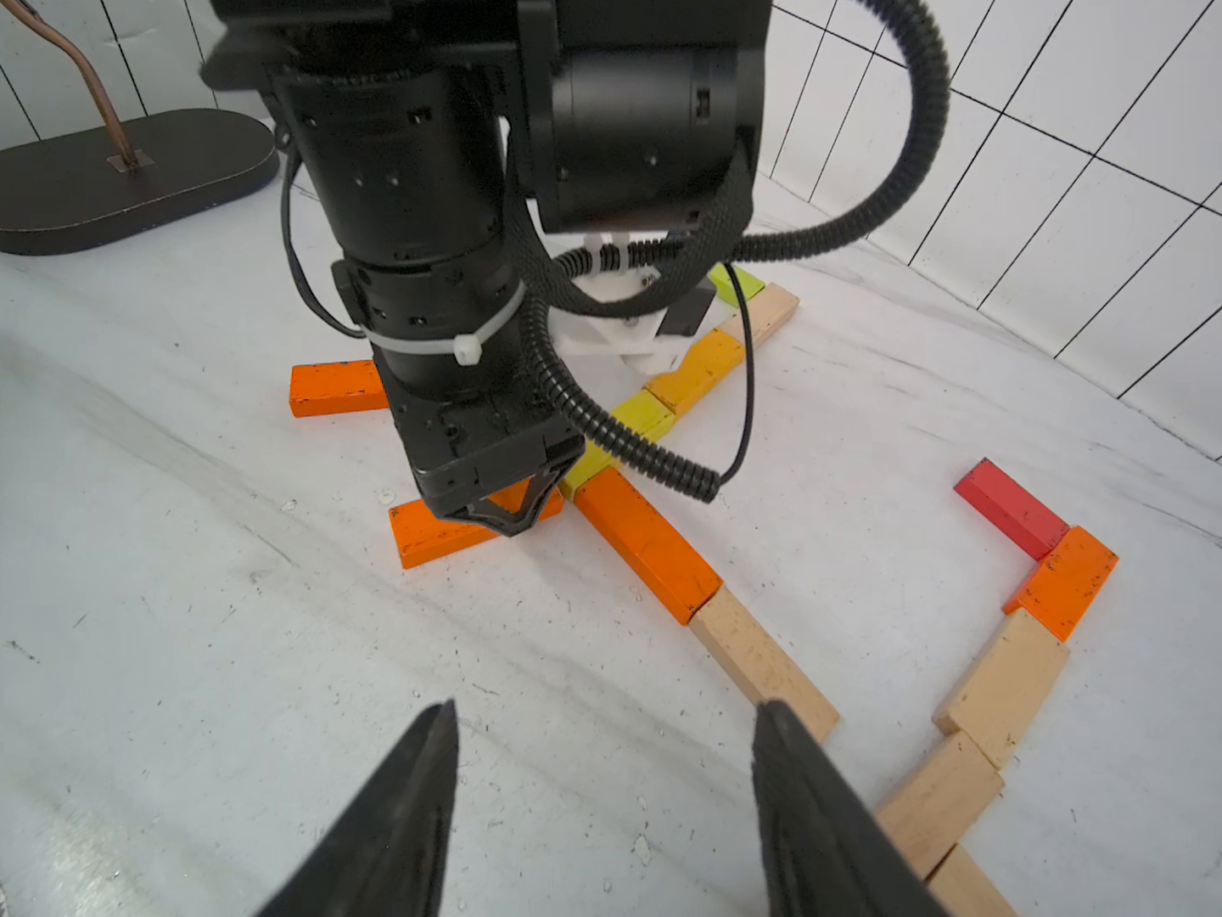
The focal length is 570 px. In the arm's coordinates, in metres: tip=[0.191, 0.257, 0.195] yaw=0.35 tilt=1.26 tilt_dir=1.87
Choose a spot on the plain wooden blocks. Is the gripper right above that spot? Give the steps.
Plain wooden blocks: at (770, 672)
Spot straight below the gripper: (540, 898)
Offset right in the image ≈ 0.102 m
Offset up in the image ≈ 0.081 m
Image right, in the arm's axes = (cos(yaw), sin(yaw)) = (cos(0.35), sin(0.35)) = (0.939, 0.343)
Image up, in the arm's axes = (-sin(yaw), cos(yaw)) = (-0.343, 0.939)
Move = offset right × image right + offset up × image up = 0.102 × (0.939, 0.343) + 0.081 × (-0.343, 0.939) = (0.068, 0.111) m
New position = tip + move = (0.191, 0.257) + (0.068, 0.111) = (0.259, 0.368) m
Length of the move = √(0.068² + 0.111²) = 0.130 m
Lined up (within 0.02 m)? 0.130 ≥ 0.02, so no
